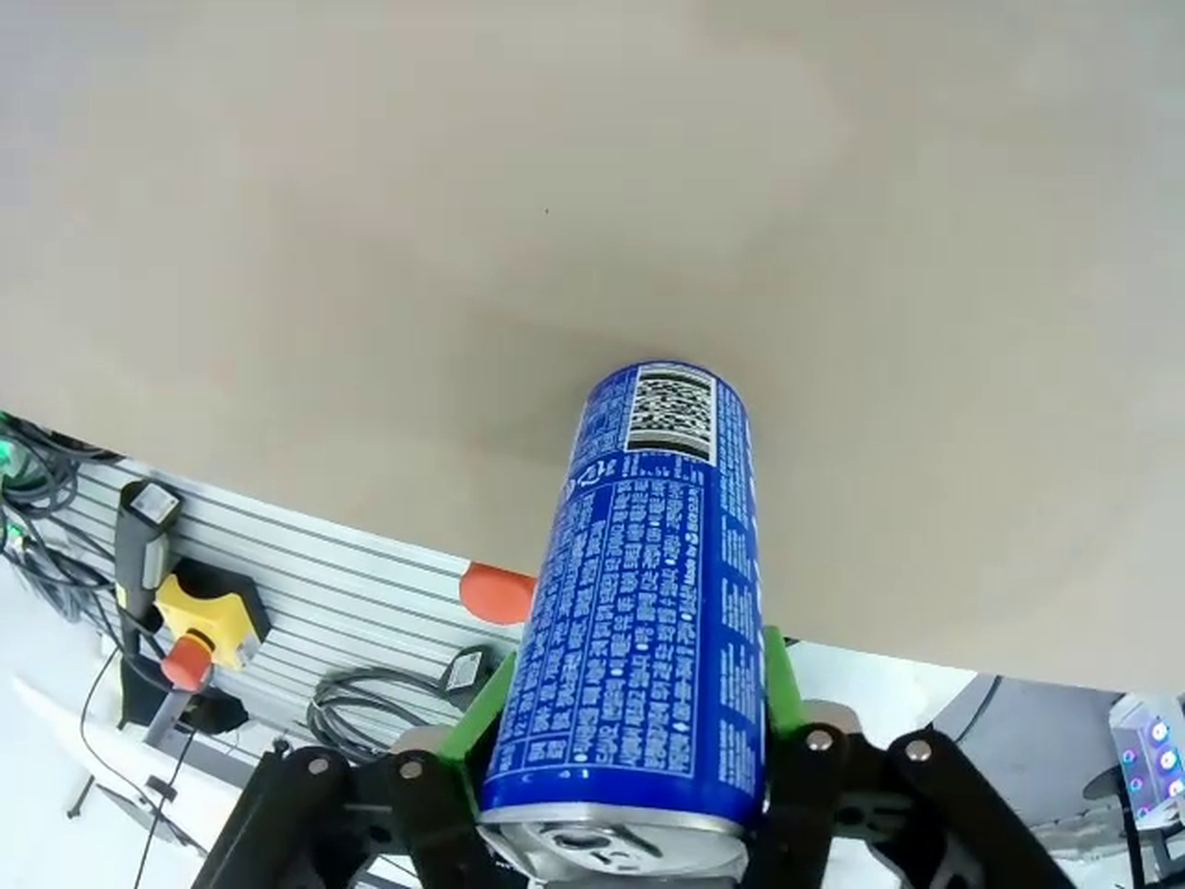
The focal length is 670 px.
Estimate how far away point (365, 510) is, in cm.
24.5
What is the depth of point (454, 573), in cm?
43.7
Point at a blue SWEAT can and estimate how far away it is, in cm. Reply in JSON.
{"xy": [626, 760], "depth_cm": 8.6}
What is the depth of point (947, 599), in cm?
21.3
